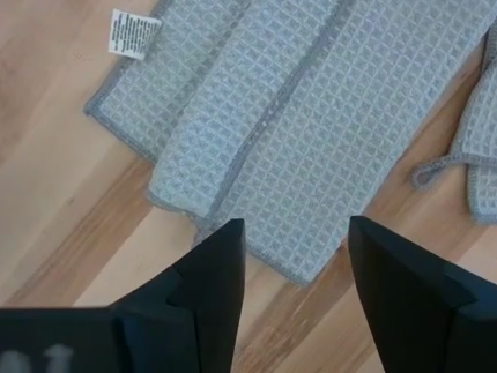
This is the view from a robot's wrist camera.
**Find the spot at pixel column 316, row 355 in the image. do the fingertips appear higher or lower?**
higher

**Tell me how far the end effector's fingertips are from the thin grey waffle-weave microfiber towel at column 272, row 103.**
132 millimetres

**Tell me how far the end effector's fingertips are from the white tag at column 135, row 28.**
164 millimetres

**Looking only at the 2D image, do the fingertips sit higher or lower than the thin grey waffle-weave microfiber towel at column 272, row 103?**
lower

